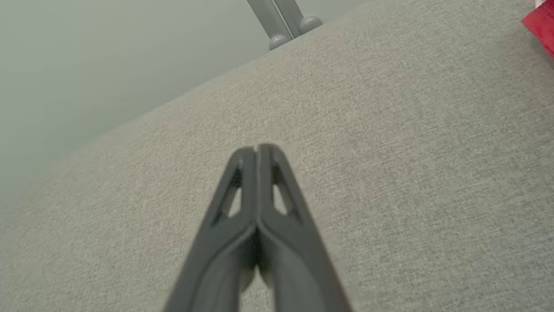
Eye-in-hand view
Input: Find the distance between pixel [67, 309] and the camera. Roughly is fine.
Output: 12 in.
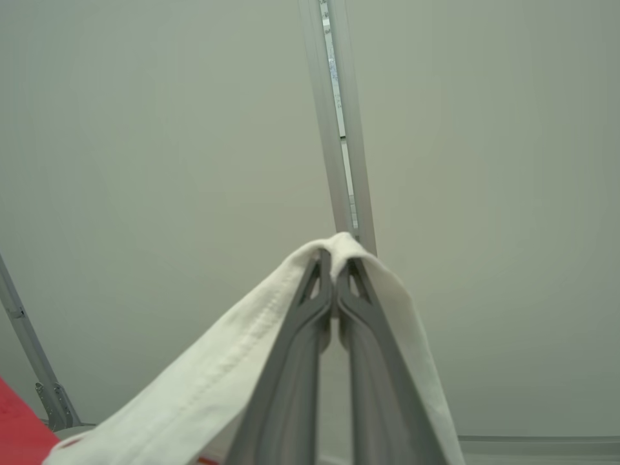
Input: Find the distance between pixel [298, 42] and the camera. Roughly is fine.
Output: 19 in.
